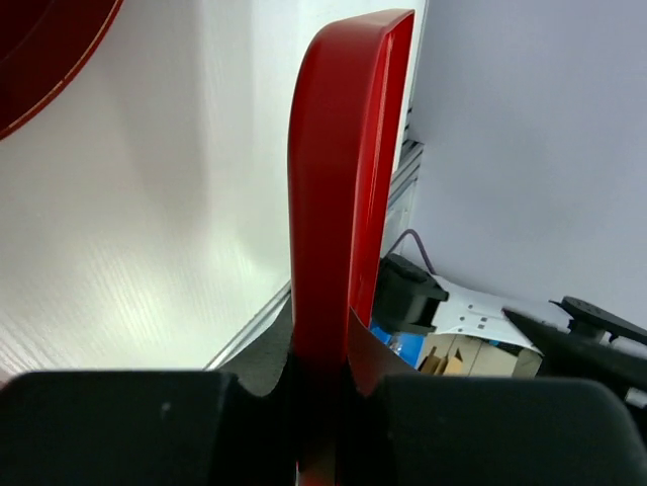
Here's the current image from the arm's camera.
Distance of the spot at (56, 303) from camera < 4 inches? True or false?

False.

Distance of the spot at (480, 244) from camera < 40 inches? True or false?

True.

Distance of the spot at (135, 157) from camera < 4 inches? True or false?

False.

